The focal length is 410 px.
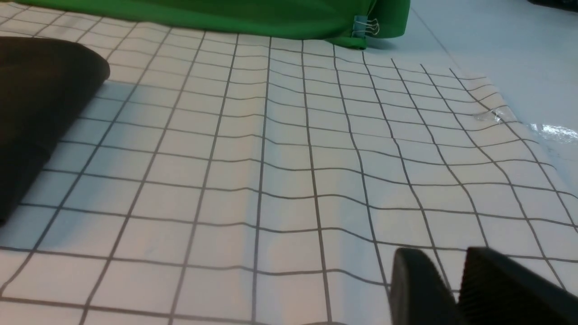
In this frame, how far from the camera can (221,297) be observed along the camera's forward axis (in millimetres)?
256

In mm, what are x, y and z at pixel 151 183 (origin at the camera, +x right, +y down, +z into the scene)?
(-116, 11, 327)

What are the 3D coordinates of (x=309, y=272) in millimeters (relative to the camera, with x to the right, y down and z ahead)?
(9, 70, 282)

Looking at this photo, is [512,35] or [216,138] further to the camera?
[512,35]

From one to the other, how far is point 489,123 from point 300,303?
14.25 inches

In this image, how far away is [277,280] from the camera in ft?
0.893

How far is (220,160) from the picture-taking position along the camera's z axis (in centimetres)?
36.4

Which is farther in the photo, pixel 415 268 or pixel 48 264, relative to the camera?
pixel 48 264

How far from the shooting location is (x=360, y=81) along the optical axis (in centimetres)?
54.7

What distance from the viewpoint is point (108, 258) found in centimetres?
26.5

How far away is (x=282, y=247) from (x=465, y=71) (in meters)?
0.483

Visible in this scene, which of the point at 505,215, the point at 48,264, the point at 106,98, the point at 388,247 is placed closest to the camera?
the point at 48,264

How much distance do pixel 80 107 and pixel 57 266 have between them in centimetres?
16.8

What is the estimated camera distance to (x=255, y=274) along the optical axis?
0.273 metres

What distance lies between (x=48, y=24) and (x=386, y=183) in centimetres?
47.2

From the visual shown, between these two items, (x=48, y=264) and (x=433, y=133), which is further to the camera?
(x=433, y=133)

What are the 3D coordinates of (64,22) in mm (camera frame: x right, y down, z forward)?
(-305, -194, 540)

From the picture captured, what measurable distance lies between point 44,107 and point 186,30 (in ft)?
1.006

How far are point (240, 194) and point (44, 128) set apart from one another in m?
0.155

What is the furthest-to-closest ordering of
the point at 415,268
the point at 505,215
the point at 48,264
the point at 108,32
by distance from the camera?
1. the point at 108,32
2. the point at 505,215
3. the point at 48,264
4. the point at 415,268

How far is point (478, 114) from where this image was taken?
51.9cm

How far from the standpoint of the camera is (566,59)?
2.525 ft

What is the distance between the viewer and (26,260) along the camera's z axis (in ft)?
0.833
